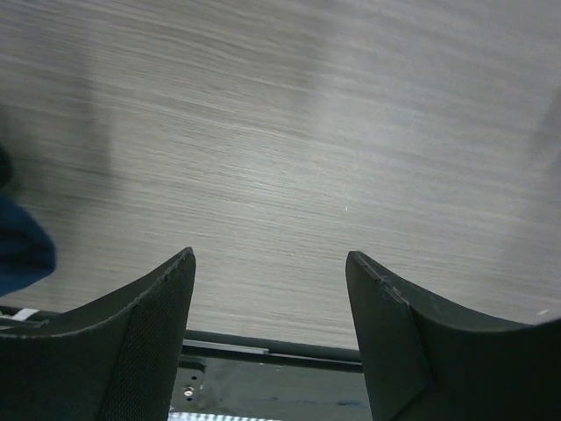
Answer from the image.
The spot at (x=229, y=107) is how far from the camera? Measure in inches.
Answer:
10.0 inches
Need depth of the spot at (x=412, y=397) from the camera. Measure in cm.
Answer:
8.0 centimetres
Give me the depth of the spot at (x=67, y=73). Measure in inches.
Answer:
9.2 inches
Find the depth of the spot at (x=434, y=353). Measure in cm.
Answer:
6.9 centimetres
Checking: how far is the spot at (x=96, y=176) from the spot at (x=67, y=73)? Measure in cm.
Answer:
7.7 centimetres
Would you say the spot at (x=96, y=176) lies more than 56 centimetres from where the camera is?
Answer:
no
